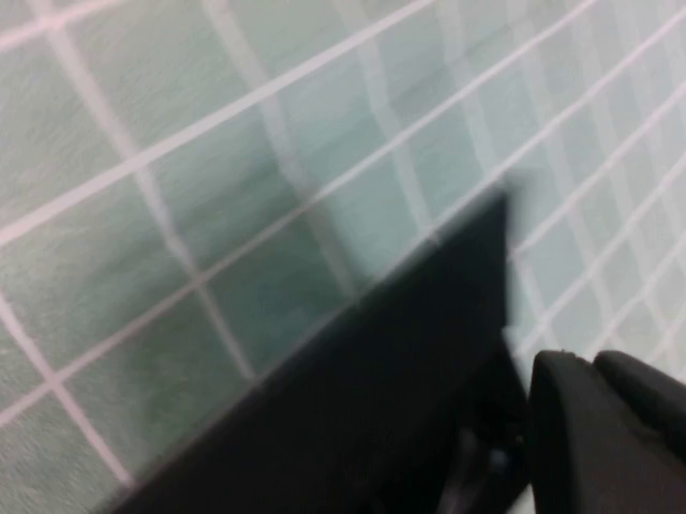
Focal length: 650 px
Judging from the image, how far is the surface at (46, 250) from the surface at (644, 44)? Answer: around 326 millimetres
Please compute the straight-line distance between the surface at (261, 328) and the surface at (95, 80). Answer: around 91 millimetres
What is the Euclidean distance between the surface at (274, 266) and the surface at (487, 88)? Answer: around 129 millimetres
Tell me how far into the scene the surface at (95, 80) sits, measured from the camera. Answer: around 181 millimetres
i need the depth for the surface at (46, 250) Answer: around 176 millimetres
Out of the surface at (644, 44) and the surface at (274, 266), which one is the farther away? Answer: the surface at (644, 44)
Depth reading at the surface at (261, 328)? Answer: around 218 millimetres
